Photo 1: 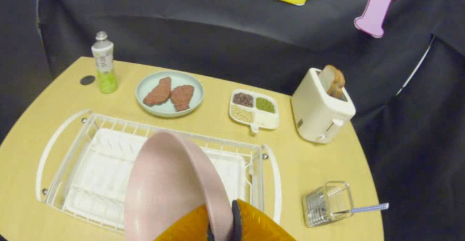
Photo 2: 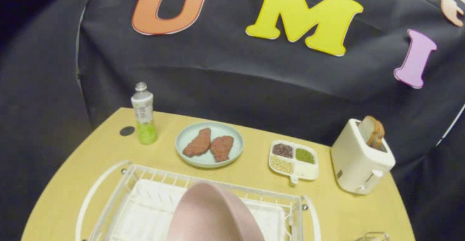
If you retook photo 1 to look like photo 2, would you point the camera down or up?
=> up
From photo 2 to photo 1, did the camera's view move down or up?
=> down
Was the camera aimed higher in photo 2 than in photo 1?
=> yes
